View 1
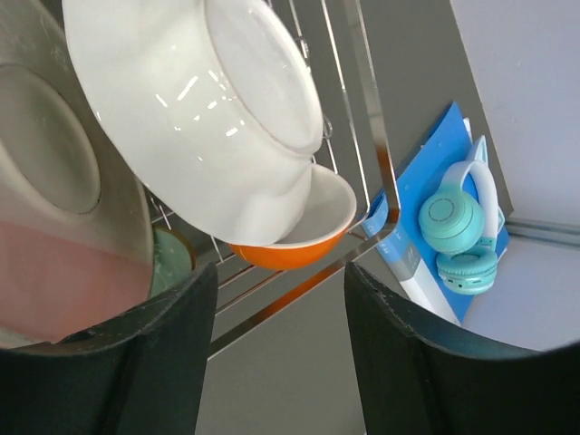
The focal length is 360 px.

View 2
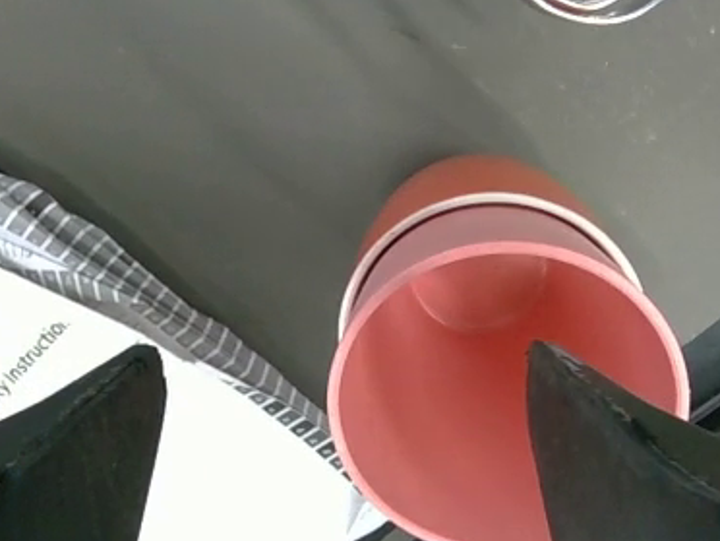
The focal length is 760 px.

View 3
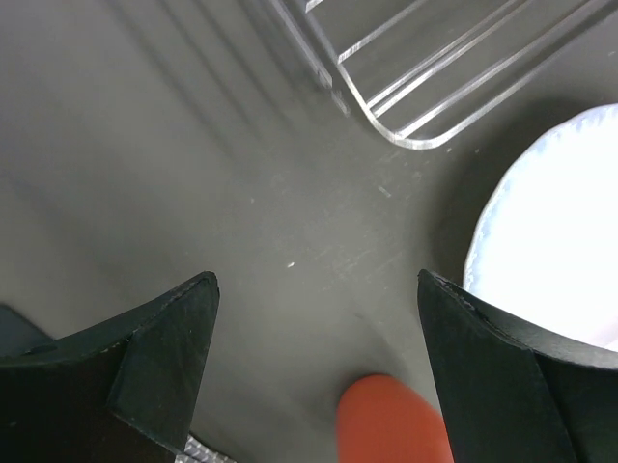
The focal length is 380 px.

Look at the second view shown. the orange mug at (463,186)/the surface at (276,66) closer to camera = orange mug at (463,186)
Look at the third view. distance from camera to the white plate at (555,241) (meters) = 0.277
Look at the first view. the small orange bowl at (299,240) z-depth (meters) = 0.246
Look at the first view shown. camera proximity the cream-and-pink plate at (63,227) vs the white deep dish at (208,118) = cream-and-pink plate
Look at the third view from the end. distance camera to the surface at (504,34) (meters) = 0.473
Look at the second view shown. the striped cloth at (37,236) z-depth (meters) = 0.276
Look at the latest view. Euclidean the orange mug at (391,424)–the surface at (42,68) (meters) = 0.277
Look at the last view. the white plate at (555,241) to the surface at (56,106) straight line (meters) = 0.335
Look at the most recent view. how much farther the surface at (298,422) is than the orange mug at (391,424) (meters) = 0.055
